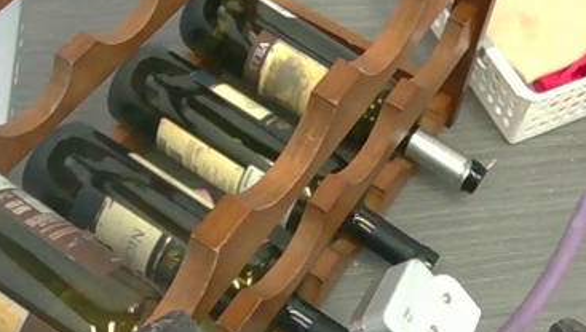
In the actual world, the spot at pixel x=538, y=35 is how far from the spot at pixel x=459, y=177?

151 millimetres

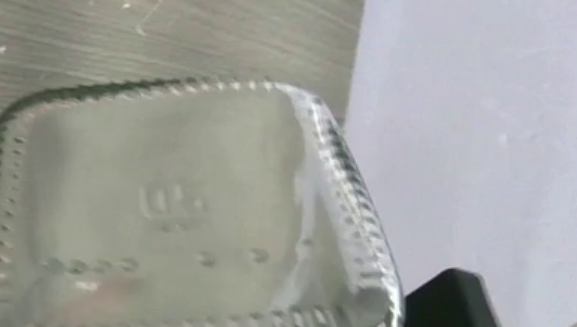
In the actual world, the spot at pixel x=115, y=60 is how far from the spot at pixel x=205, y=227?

299 millimetres

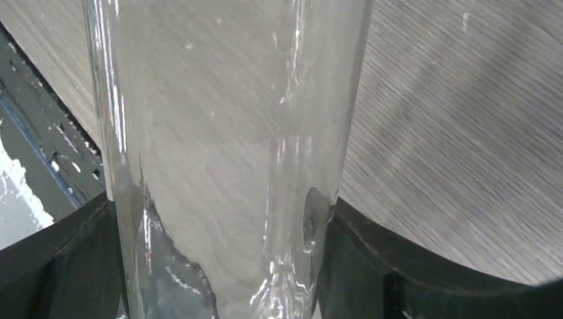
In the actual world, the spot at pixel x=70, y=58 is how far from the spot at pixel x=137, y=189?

304 millimetres

